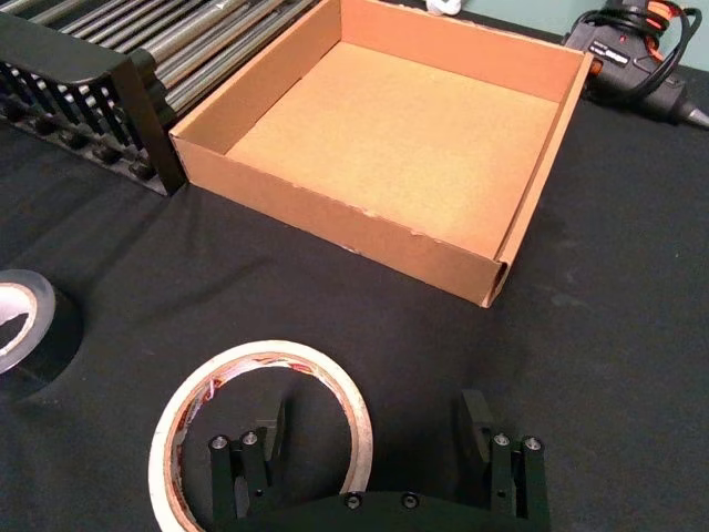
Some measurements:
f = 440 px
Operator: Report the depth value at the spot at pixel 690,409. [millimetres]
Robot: 196 mm
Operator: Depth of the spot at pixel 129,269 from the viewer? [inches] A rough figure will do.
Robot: 10 in
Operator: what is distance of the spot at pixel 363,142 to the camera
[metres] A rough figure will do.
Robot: 0.30 m
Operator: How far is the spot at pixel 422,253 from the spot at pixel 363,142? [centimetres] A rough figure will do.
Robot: 12 cm
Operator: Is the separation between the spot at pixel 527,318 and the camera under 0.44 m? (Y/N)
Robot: Y
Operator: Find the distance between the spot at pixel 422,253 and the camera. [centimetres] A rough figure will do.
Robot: 22 cm
